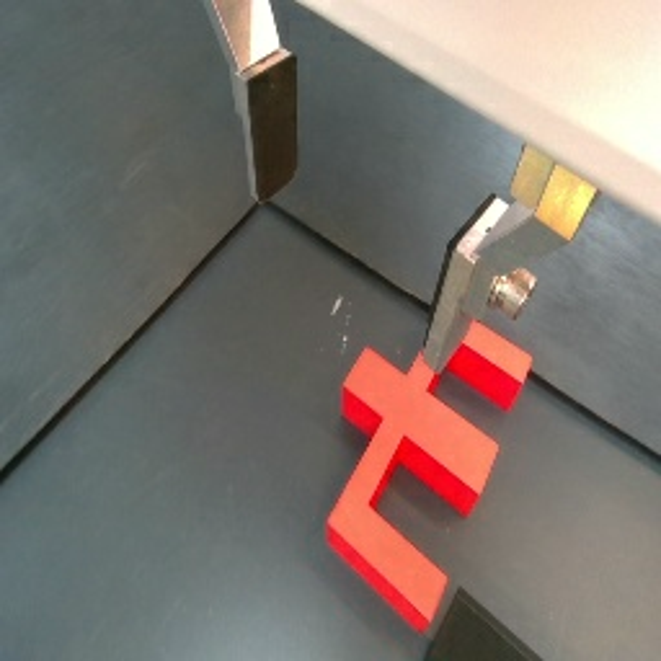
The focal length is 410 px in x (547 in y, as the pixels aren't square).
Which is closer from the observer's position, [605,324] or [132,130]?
[605,324]

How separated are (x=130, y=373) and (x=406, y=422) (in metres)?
0.21

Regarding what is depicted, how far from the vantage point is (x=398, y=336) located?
33.1cm

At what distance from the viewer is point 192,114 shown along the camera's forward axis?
0.36 m

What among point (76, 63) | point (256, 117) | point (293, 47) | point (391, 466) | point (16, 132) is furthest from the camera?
point (293, 47)

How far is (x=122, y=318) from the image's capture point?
321 millimetres

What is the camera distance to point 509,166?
1.001 feet

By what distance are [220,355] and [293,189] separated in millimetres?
143

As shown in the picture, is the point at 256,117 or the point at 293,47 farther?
the point at 293,47

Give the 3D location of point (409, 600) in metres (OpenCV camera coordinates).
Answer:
(0.046, 0.107, 0.214)

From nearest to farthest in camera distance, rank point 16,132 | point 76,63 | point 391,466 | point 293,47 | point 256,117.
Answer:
point 256,117 < point 391,466 < point 16,132 < point 76,63 < point 293,47

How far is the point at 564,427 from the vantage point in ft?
0.95

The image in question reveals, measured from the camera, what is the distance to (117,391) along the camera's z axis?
1.018 ft

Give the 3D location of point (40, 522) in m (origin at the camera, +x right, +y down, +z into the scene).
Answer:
(-0.187, 0.094, 0.264)

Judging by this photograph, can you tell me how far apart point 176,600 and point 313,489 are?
0.10 meters

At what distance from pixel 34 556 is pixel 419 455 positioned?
250mm

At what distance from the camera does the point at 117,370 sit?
1.045 feet

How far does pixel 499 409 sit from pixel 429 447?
79 millimetres

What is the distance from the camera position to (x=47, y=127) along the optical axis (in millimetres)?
292

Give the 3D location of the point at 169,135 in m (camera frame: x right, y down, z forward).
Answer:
(-0.133, -0.128, 0.347)

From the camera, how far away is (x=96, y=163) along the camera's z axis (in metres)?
0.31

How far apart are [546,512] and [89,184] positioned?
1.222 feet

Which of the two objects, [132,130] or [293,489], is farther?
[132,130]
